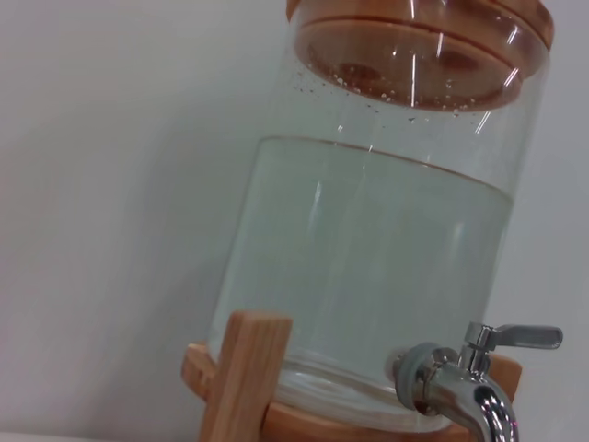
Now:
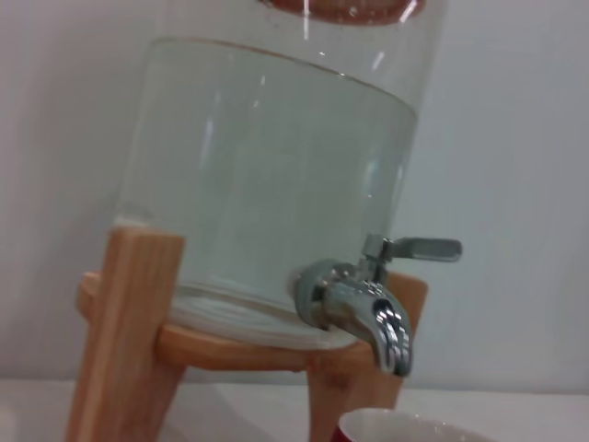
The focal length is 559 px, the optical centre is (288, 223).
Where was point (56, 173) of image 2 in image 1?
[156, 244]
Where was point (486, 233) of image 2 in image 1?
[566, 301]
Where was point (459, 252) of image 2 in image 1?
[559, 340]
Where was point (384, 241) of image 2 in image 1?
[486, 330]
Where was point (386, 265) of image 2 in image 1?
[489, 353]
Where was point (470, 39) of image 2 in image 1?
[546, 109]
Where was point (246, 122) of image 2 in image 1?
[348, 212]
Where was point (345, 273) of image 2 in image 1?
[445, 357]
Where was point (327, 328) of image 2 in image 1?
[425, 412]
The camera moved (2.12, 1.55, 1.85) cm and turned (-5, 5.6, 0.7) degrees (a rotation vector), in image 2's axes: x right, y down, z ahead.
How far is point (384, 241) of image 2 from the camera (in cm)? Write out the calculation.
Match in image 1: (486, 330)
Lens distortion: small
Corrected for the turn = (486, 330) rotated by (5, -5.6, -0.7) degrees = (425, 276)
Shift in x = 425 - 384 = 41 px
Pixels from centre = 425 - 288 = 137 px
Depth = (focal length * move right - pixels from centre * move ahead) / shift = (559 * 2.12 - 137 * 1.85) / 41 = (1185.08 - 253.45) / 41 = 931.63 / 41 = 22.7 cm
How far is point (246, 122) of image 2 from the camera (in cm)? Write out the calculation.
Match in image 1: (348, 212)
Lens distortion: small
Corrected for the turn = (348, 212) rotated by (5, -5.6, -0.7) degrees = (293, 163)
Shift in x = 293 - 246 = 47 px
Pixels from centre = 293 - 288 = 5 px
Depth = (focal length * move right - pixels from centre * move ahead) / shift = (559 * 2.12 - 5 * 1.85) / 47 = (1185.08 - 9.25) / 47 = 1175.83 / 47 = 25.0 cm
